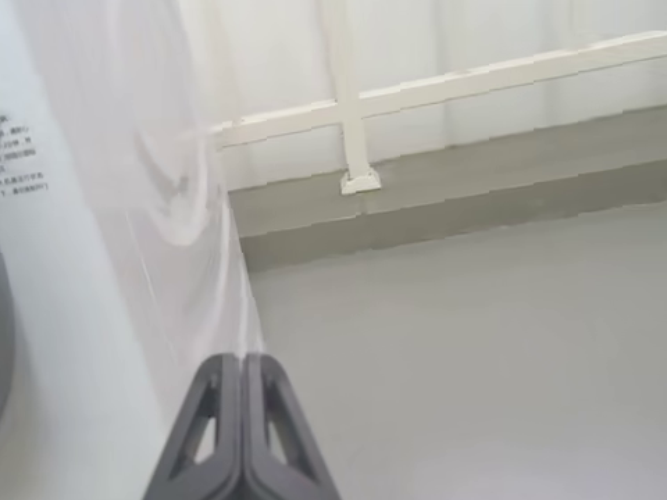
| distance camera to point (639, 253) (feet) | 3.6 |
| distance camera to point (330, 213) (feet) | 4.2 |
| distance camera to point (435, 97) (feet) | 4.3 |
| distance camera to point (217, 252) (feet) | 2.3 |
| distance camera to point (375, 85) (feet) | 4.4 |
